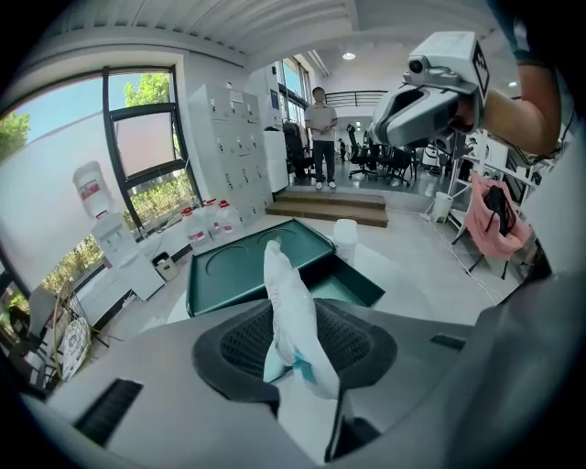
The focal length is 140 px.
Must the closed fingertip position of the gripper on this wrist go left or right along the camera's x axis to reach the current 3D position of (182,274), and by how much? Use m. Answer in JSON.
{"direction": "left", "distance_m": 1.355}

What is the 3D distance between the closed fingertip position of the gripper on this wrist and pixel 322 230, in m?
1.893

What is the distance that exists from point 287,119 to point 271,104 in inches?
66.10

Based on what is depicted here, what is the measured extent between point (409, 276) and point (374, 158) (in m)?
3.111

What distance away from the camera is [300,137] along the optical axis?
11.272 ft

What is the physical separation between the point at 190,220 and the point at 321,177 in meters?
2.416

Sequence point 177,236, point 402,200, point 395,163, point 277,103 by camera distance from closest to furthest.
point 177,236, point 402,200, point 395,163, point 277,103

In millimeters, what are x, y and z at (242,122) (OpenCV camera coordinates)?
(-773, -1657, 1698)

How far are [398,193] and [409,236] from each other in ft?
3.309

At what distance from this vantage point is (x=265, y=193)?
2547 millimetres

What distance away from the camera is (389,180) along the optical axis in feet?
8.902

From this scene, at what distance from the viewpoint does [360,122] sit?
7.496 metres

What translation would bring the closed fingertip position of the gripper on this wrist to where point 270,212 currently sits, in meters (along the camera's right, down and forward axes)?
(-0.444, -0.436, 2.487)

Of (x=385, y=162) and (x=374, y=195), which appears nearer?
(x=374, y=195)

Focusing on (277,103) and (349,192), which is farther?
(277,103)

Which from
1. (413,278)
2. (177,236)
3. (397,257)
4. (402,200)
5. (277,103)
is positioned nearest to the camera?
(413,278)

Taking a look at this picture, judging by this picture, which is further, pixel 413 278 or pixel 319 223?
pixel 319 223

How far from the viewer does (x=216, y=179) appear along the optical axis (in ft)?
5.612

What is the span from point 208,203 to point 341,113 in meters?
10.410

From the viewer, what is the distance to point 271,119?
9.919 feet

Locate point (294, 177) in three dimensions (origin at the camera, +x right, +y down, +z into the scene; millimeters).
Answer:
(24, -1592, 3856)

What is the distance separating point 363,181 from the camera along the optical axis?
9.361ft

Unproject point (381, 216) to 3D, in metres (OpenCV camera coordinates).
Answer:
(1.334, -0.236, 1.899)

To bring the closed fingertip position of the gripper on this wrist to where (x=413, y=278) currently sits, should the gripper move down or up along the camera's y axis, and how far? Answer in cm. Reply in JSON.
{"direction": "down", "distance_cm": 40.3}

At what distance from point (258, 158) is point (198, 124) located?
1.093 meters

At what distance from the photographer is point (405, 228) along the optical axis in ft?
5.830

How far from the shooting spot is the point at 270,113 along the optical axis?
2934 millimetres
